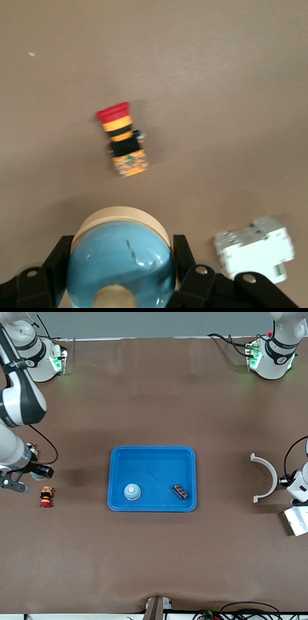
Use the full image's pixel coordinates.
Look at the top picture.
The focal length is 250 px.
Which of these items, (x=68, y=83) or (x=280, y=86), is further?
(x=280, y=86)

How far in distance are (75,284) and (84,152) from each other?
0.19 meters

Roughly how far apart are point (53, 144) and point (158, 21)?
0.18 metres

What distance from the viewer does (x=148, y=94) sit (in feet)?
0.94

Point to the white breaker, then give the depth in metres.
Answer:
(252, 248), 0.290 metres

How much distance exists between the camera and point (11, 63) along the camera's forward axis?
0.874 feet

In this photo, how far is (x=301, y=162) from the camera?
0.32 meters

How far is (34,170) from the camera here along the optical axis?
287mm

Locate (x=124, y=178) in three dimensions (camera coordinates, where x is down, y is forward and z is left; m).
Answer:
(0.030, 0.299, 0.036)

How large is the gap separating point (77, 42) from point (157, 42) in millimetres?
89

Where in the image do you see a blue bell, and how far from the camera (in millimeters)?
(121,263), 115 millimeters

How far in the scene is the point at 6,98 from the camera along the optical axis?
0.891 feet

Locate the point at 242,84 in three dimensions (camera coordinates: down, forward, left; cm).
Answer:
(-8.1, 29.6, -10.3)

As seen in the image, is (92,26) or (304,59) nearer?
(92,26)

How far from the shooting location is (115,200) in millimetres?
302

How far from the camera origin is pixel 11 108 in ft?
0.90

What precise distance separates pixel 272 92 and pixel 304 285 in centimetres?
26.4

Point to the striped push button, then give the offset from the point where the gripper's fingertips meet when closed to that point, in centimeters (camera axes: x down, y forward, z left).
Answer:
(124, 142), offset (-7.2, 10.3, 1.2)

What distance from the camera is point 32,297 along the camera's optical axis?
8.7 cm

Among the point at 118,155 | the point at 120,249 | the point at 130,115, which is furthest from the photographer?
the point at 130,115
